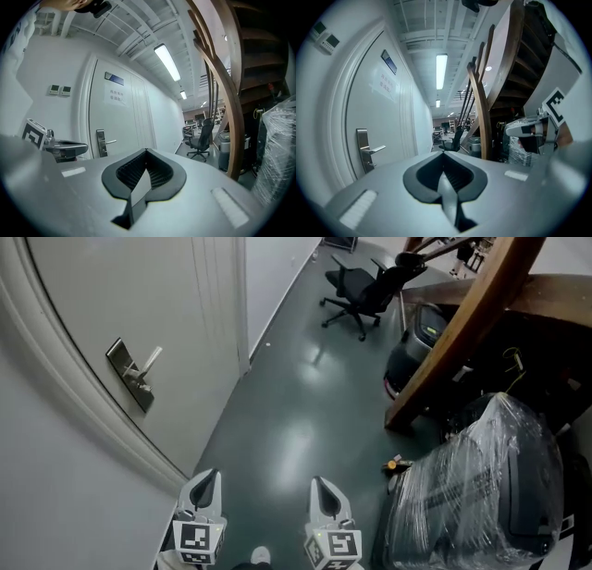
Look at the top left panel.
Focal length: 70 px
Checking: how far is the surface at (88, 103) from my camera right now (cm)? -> 49.8 centimeters
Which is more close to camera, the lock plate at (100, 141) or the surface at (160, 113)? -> the lock plate at (100, 141)
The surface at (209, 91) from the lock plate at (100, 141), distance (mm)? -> 1999 millimeters
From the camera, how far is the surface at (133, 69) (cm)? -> 113.2 centimeters
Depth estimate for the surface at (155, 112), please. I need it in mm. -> 1401 millimeters
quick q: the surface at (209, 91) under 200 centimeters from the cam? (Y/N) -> Y
